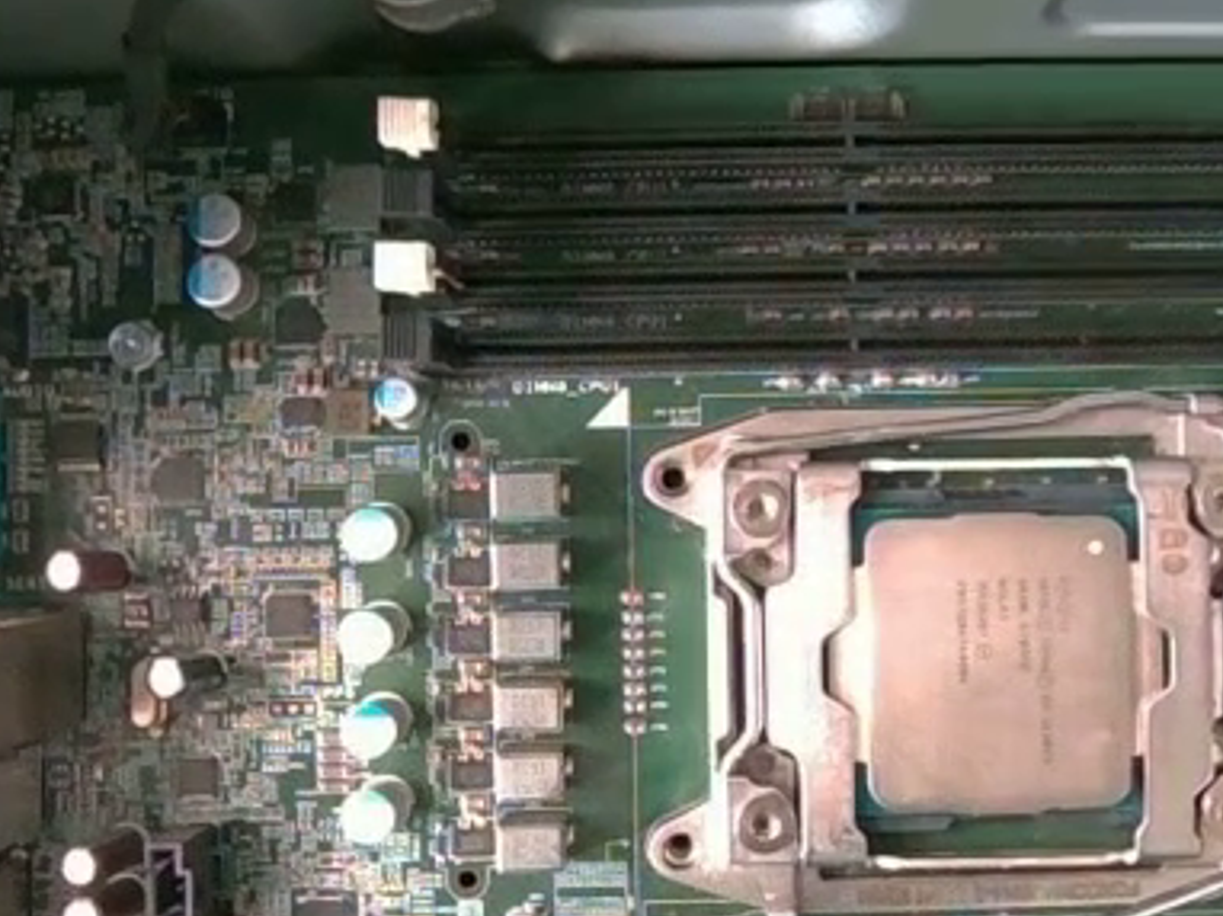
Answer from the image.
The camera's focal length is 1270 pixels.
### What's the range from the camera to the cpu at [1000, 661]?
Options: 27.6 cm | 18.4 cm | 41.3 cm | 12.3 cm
18.4 cm

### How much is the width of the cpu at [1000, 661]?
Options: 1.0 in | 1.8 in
1.8 in

